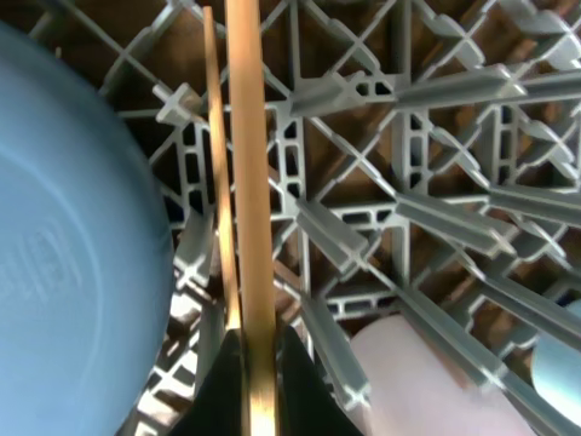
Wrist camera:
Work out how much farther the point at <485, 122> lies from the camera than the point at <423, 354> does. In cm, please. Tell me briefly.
Looks like 2.9 cm.

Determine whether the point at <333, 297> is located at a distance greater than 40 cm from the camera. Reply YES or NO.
NO

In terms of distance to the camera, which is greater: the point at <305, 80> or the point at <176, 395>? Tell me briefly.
That would be the point at <176, 395>.

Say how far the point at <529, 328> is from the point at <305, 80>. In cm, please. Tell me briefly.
Looks like 19.4 cm.

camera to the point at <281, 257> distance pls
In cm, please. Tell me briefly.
Roughly 21.3 cm.

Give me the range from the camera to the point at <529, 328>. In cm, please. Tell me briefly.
That's 24.0 cm.

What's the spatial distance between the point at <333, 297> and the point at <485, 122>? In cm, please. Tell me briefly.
Looks like 12.4 cm.

